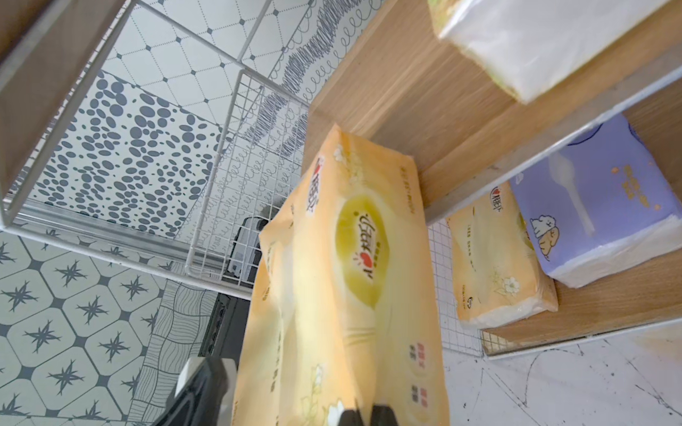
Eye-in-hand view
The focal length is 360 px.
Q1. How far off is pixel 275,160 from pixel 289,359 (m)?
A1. 0.542

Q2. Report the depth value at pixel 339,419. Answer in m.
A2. 0.088

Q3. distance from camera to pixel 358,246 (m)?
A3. 0.117

